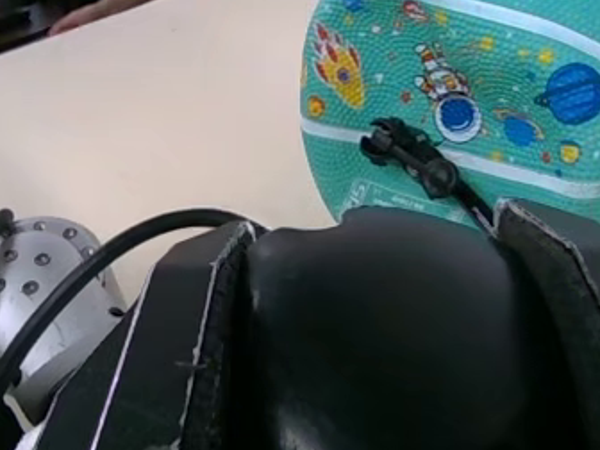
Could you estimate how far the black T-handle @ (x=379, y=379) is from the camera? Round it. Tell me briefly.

3in, roughly.

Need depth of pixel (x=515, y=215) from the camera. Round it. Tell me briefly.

Close to 3in.

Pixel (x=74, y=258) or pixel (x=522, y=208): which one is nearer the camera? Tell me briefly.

Closer: pixel (x=522, y=208)

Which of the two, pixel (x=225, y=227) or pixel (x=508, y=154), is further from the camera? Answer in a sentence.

Pixel (x=508, y=154) is farther.

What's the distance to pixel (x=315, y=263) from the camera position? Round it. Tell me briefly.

Looks like 3in.

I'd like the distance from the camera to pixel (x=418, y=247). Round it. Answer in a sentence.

The depth is 3in.

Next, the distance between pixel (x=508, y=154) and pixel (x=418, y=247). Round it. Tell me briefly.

About 7in apart.

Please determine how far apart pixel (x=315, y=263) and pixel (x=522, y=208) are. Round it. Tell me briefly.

Approximately 1in.

